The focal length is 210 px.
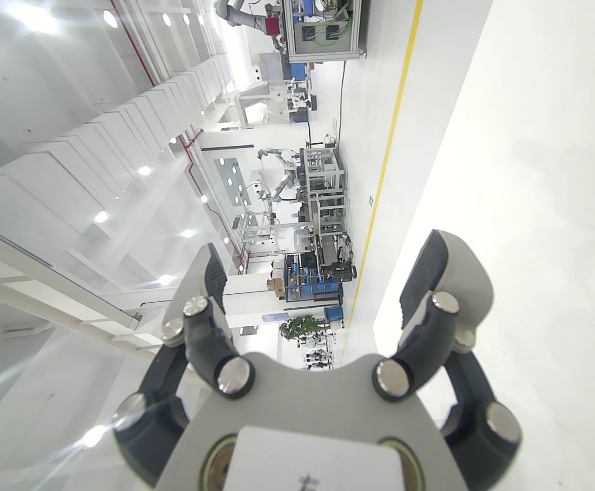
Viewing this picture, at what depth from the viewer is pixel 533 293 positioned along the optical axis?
0.678 feet

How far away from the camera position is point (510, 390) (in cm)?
24.1

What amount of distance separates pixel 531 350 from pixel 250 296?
241.76 inches

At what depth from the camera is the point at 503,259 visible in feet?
0.774

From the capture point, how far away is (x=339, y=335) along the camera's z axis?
233.36 inches

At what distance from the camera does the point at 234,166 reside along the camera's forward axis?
18.663 feet

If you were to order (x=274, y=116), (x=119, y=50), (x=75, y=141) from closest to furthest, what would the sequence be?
1. (x=75, y=141)
2. (x=119, y=50)
3. (x=274, y=116)

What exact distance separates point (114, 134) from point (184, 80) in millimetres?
1477

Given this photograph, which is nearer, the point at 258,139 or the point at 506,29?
the point at 506,29

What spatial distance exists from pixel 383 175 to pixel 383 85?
35.73 inches

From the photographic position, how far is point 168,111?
3076 mm

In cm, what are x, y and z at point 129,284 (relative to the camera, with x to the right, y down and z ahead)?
(-383.1, 113.7, 426.0)

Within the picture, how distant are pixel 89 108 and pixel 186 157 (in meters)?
2.257

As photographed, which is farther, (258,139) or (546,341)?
(258,139)

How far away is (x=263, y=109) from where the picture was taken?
488.6 cm

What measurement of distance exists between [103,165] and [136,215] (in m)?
1.724

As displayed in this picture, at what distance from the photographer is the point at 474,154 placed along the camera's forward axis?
0.262 meters

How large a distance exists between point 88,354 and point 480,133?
5.872 metres

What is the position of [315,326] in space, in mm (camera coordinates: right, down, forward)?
(8, 2765, 5906)

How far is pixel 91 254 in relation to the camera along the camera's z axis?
3.454 m

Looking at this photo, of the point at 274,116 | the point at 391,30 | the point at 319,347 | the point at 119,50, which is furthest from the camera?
the point at 319,347

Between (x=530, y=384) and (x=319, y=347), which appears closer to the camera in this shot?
(x=530, y=384)

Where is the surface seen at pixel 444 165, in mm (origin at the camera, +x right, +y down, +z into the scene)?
(200, -99, 319)
